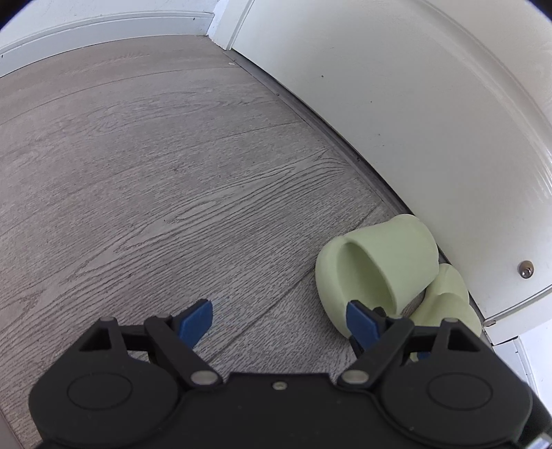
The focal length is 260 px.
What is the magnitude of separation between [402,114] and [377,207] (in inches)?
6.42

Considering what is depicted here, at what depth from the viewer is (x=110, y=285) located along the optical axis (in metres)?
0.176

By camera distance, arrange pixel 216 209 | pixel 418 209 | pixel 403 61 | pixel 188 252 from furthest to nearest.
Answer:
1. pixel 418 209
2. pixel 403 61
3. pixel 216 209
4. pixel 188 252

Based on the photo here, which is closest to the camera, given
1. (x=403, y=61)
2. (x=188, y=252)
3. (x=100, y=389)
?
(x=100, y=389)

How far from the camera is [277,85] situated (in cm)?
46.7

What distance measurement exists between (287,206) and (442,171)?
0.878 ft

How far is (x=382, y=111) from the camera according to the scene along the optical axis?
14.62 inches

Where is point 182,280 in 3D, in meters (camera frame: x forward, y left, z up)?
(0.208, 0.086, -0.035)

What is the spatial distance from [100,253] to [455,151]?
18.70 inches

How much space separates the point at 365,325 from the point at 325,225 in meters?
0.222

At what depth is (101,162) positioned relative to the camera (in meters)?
0.220

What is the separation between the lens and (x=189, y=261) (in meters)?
0.220

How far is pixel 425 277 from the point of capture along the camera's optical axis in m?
0.272

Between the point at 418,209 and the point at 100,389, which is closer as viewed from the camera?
the point at 100,389

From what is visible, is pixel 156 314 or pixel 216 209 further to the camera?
pixel 216 209

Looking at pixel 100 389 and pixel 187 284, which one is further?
pixel 187 284

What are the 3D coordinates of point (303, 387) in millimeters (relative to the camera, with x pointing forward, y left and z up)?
(55, -5, -36)

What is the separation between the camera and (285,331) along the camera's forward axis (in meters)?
0.227

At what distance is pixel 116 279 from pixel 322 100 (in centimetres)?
43.9

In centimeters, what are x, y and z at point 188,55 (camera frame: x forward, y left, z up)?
(41.1, 19.6, 38.2)

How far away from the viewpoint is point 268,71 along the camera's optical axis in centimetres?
46.5

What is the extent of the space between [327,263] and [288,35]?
1.489 feet

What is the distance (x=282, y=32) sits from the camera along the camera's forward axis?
400 mm
